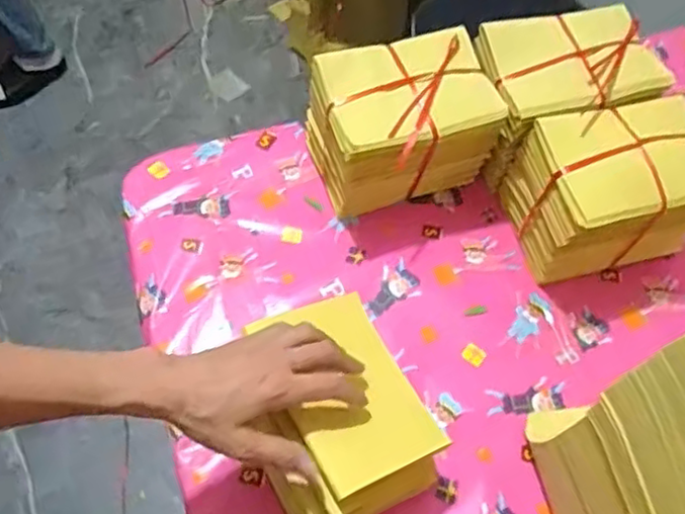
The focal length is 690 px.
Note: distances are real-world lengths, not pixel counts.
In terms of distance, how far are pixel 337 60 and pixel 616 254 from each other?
34.2cm

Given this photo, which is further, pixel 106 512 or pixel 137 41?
pixel 137 41

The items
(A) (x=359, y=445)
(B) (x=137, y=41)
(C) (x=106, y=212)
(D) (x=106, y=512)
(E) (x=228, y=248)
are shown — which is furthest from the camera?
(B) (x=137, y=41)

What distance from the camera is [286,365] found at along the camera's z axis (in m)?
0.50

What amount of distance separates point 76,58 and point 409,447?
1570 mm

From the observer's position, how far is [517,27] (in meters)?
0.69

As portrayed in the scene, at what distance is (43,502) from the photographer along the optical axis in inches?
51.24

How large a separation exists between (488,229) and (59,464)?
1.01 metres

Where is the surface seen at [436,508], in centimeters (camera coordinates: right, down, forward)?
(8.4, 22.4, 60.9)

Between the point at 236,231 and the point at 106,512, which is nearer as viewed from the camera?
the point at 236,231

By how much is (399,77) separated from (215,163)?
23.7 cm

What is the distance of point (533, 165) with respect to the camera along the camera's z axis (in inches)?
26.39

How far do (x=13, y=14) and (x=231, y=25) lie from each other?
545mm

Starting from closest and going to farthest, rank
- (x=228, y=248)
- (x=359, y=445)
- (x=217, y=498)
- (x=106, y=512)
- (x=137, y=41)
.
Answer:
1. (x=359, y=445)
2. (x=217, y=498)
3. (x=228, y=248)
4. (x=106, y=512)
5. (x=137, y=41)

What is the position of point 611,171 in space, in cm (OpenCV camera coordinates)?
(24.4, -7.8, 62.2)

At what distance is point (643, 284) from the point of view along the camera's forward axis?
730mm

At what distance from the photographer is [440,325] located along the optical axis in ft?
2.27

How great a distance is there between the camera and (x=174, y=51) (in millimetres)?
1825

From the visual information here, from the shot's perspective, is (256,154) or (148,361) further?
(256,154)

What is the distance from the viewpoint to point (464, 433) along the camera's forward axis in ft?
2.10

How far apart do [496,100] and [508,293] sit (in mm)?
198

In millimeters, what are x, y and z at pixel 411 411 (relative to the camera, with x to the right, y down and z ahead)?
(56, 126, 560)

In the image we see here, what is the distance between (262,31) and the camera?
1.81 m
